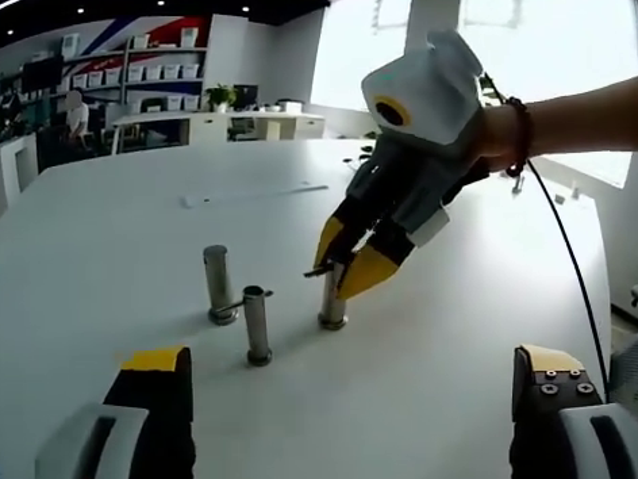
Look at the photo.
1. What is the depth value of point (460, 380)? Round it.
approximately 19 centimetres
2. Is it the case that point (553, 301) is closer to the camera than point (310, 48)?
yep
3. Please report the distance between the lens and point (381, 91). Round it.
approximately 16 centimetres
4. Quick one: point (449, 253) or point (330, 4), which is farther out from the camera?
point (330, 4)
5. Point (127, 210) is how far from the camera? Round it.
approximately 40 centimetres
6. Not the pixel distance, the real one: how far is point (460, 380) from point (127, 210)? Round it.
approximately 51 centimetres
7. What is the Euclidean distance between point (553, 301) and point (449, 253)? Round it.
approximately 17 centimetres
